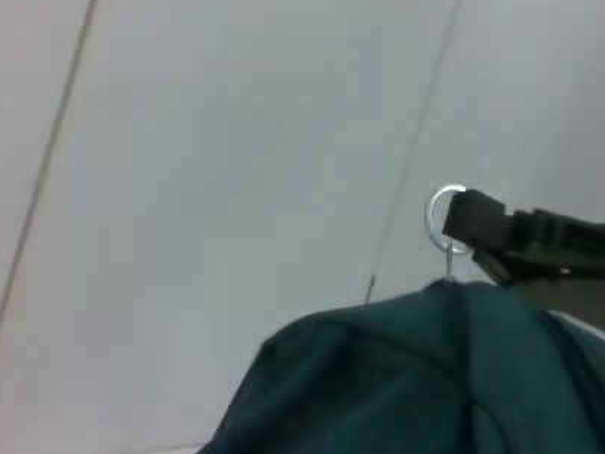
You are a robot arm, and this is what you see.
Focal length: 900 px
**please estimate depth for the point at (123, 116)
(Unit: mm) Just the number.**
528

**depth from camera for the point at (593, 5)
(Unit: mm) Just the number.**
982

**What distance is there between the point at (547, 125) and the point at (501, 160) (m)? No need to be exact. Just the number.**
0.10

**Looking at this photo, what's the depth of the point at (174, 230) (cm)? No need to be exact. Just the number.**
59

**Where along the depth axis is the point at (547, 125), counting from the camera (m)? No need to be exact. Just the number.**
0.99

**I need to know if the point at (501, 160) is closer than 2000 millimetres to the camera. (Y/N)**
Y

